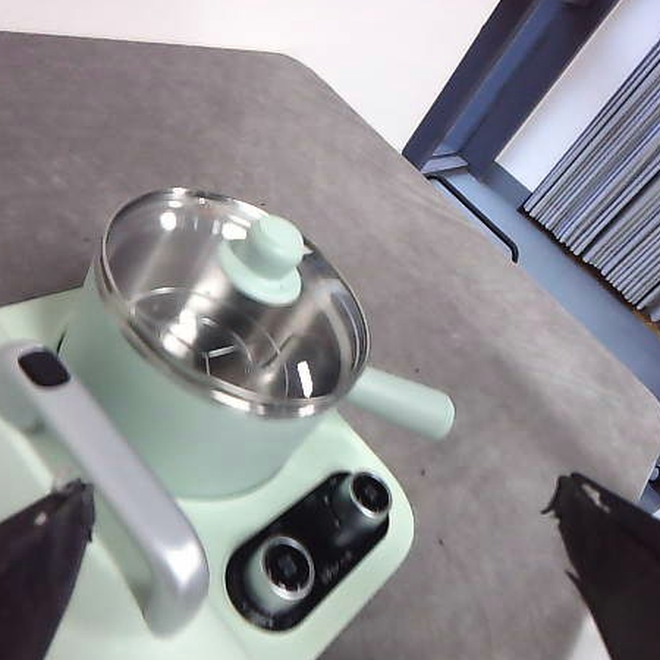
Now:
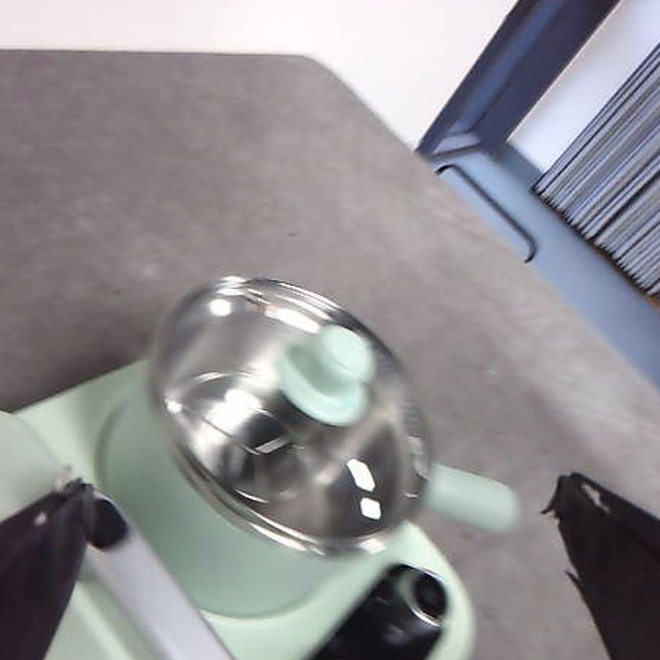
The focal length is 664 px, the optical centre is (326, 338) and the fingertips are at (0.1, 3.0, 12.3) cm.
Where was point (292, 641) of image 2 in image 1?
[238, 522]
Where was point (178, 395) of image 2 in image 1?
[133, 300]
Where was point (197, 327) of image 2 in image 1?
[149, 239]
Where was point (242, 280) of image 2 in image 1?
[188, 191]
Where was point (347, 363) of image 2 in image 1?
[281, 243]
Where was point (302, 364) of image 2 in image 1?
[241, 250]
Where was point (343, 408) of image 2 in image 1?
[281, 291]
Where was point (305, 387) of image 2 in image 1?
[245, 272]
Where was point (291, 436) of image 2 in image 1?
[238, 341]
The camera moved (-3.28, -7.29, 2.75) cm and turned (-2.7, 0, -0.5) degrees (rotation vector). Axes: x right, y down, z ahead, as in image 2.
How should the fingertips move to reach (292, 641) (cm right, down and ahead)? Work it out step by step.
Match in image 1: (238, 522)
Lens distortion: small
Corrected for the turn = (238, 522) rotated by (2.7, 0, 0.5) degrees = (238, 488)
Disparity in y = 488 - 641 = -153 px
Pixels from centre = 488 - 338 = 150 px
Depth = (focal length * move down - pixels from centre * move ahead) / disparity = (664 * (-7.29) - 150 * 2.75) / (-153) = (-4840.56 - 412.5) / (-153) = -5253.06 / (-153) = 34.3 cm
Right of the camera = (x - centre x) * depth / focal length = (292 - 326) * 34.3 / 664 = -1.8 cm
Down from the camera = (y - centre y) * depth / focal length = (641 - 338) * 34.3 / 664 = 15.7 cm
Offset = (right, down, depth) - fingertips = (-1.8, 15.7, 34.3) - (0.1, 3.0, 12.3) = (-1.9, 12.7, 22.0) cm
Between the fingers? no
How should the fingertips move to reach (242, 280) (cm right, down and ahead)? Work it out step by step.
Match in image 1: (188, 191)
Lens distortion: small
Corrected for the turn = (188, 191) rotated by (2.7, 0, 0.5) degrees = (188, 157)
Disparity in y = 157 - 280 = -123 px
Pixels from centre = 157 - 338 = -181 px
Depth = (focal length * move down - pixels from centre * move ahead) / disparity = (664 * (-7.29) - (-181) * 2.75) / (-123) = (-4840.56 - (-497.75)) / (-123) = -4342.81 / (-123) = 35.3 cm
Right of the camera = (x - centre x) * depth / focal length = (242 - 326) * 35.3 / 664 = -4.5 cm
Down from the camera = (y - centre y) * depth / focal length = (280 - 338) * 35.3 / 664 = -3.1 cm
Offset = (right, down, depth) - fingertips = (-4.5, -3.1, 35.3) - (0.1, 3.0, 12.3) = (-4.6, -6.1, 23.0) cm
Between the fingers? no
